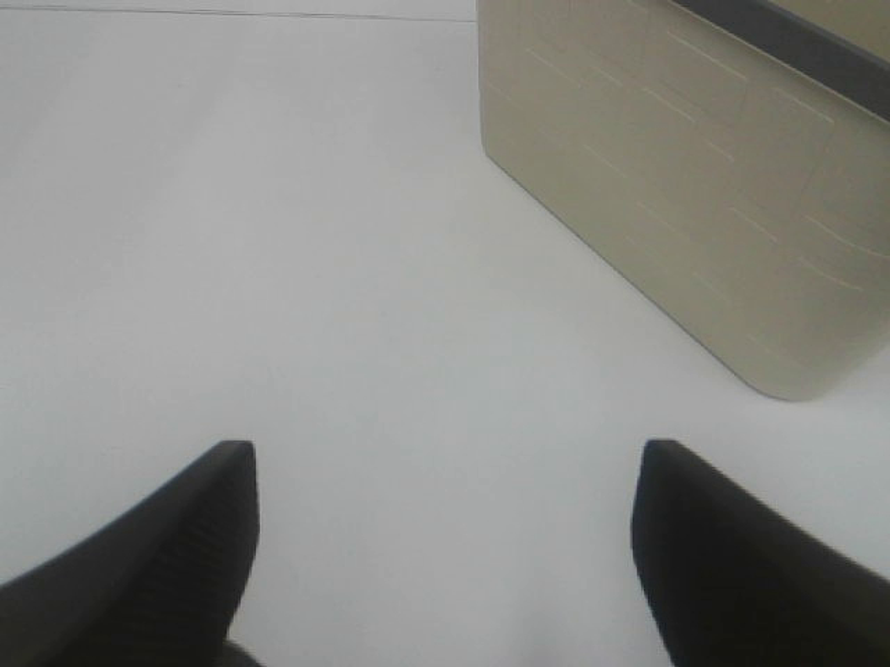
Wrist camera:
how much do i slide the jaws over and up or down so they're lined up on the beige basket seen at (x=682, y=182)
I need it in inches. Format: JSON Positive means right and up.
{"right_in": 5.2, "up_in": 0.1}

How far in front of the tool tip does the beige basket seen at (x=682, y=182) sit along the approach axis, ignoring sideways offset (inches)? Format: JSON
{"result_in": 10.6}

